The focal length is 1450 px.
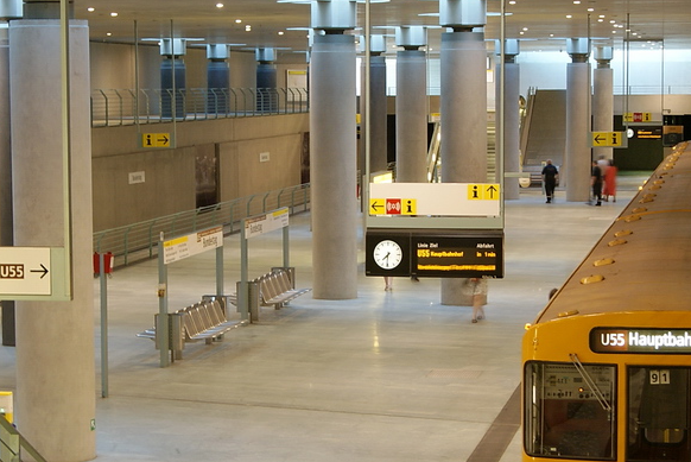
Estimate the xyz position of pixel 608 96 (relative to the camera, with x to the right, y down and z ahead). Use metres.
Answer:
(10.27, -5.23, 57.14)

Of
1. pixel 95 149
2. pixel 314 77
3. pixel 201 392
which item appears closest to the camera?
pixel 201 392

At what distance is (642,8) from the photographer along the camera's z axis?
3135cm

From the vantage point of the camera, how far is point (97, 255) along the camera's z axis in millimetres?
18999

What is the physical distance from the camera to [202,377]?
20900 millimetres

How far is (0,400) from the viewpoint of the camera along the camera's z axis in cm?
1416

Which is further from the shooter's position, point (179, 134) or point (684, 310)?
point (179, 134)

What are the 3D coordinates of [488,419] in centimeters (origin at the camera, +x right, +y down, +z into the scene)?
(180, 238, 1823)

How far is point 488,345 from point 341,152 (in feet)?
19.5

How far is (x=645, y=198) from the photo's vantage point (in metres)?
17.7

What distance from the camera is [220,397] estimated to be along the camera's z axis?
1950cm

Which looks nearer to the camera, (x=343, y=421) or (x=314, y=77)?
(x=343, y=421)

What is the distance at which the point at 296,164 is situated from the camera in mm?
53107

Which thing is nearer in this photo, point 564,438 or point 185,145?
point 564,438

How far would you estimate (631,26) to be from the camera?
40.9 m

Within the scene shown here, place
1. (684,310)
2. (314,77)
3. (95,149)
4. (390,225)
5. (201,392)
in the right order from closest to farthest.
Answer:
(684,310) < (390,225) < (201,392) < (314,77) < (95,149)

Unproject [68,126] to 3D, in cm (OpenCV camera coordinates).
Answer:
(-186, -70, 971)

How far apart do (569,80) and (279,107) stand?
52.9ft

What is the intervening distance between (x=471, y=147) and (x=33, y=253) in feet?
60.8

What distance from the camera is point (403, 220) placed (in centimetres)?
1590

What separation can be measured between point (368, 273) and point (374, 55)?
27.3 metres

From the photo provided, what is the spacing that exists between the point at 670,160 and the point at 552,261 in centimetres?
740

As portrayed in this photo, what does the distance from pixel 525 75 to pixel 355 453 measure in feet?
208
